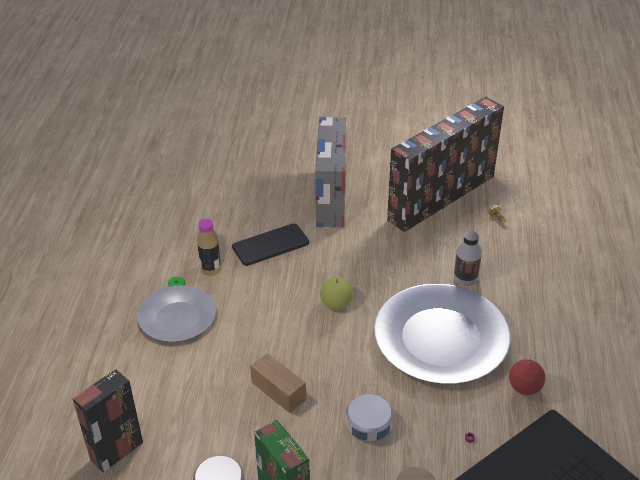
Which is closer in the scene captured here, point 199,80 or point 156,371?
point 156,371

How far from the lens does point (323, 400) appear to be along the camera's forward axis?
171.0cm

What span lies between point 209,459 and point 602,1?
6.664 feet

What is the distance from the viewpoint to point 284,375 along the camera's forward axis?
1692mm

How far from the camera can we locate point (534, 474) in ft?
5.160

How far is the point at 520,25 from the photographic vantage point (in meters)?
2.772

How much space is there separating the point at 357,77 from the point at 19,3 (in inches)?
45.00

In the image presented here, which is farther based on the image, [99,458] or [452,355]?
[452,355]

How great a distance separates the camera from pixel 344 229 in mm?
2074

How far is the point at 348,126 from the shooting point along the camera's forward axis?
93.64 inches

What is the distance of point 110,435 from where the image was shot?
156.0 cm

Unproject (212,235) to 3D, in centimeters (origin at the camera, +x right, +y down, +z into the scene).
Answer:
(-22.2, -0.9, 190.3)

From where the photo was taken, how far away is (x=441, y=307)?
188.2 centimetres

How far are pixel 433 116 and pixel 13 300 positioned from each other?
1149 millimetres

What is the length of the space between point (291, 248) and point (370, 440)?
531mm

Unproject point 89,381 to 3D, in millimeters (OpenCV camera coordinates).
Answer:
(-437, 269, 1748)

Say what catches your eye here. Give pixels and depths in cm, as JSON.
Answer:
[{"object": "bottle", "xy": [468, 260], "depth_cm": 188.7}]

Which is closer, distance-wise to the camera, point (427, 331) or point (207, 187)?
point (427, 331)
